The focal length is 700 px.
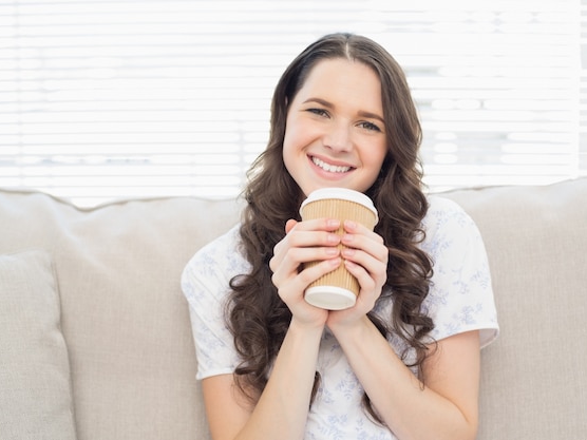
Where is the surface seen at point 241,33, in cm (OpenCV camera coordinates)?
(-17, -61, 227)

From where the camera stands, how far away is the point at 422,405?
1.27 meters

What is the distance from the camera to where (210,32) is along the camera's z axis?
7.49 ft

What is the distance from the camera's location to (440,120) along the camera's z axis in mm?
2288

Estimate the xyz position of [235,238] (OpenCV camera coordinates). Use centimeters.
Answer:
(-13, 4, 154)

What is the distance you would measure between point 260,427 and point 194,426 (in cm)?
23

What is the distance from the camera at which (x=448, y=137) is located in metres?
2.31

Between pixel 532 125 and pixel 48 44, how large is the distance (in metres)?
1.62

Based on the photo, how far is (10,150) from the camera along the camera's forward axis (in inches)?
93.5

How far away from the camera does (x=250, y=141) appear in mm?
2327

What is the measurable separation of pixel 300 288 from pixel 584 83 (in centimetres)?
160

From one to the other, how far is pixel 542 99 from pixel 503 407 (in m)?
1.18

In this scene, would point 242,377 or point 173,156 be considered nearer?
point 242,377

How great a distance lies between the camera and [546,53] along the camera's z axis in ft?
7.34

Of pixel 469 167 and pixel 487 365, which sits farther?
pixel 469 167

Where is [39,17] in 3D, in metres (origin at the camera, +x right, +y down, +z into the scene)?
(-0.84, -0.67, 2.32)

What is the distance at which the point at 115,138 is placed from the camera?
2.34 m

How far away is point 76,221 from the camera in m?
1.66

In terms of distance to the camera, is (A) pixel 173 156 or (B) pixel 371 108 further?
(A) pixel 173 156

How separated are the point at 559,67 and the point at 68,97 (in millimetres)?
1607

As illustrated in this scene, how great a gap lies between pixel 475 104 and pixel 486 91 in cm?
5
